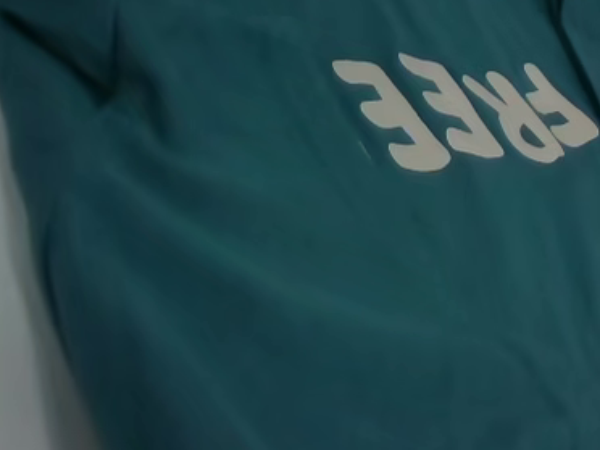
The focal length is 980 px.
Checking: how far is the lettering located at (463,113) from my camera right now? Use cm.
I'd estimate 39.8 cm.
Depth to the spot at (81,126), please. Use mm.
258 mm.
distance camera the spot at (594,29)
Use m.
Somewhere near 0.523 m.
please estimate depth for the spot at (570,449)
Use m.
0.295 m.
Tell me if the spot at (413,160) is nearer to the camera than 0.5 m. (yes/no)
yes
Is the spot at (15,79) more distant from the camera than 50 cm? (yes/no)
no
